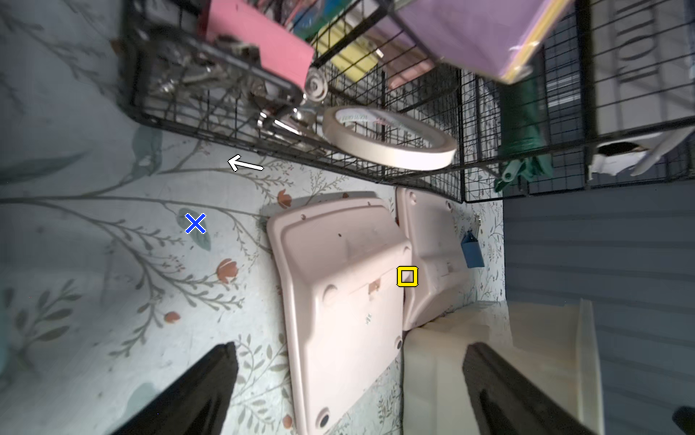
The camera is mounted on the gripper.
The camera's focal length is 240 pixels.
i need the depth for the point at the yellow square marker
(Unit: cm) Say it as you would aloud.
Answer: twenty-two centimetres
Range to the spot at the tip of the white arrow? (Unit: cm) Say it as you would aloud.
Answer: fourteen centimetres
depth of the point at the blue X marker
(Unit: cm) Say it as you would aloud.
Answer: twelve centimetres
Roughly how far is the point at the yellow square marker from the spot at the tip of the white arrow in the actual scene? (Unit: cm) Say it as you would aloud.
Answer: seventeen centimetres
